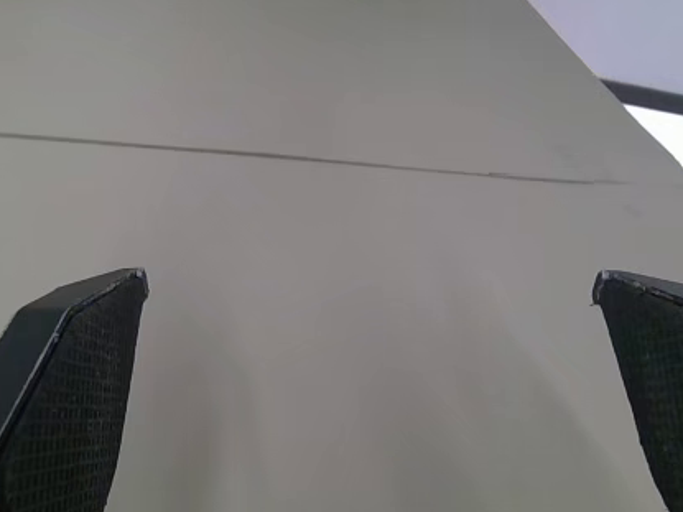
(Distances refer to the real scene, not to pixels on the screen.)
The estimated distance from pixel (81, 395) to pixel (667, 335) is 7.4 centimetres.
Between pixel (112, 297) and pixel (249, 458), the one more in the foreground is pixel (112, 297).
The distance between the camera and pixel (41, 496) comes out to 6.1 centimetres.
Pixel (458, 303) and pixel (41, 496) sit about 15.9 centimetres from each other.
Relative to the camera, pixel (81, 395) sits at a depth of 7.2 centimetres.
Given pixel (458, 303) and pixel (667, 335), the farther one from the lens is pixel (458, 303).
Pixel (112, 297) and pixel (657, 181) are 30.7 centimetres apart.
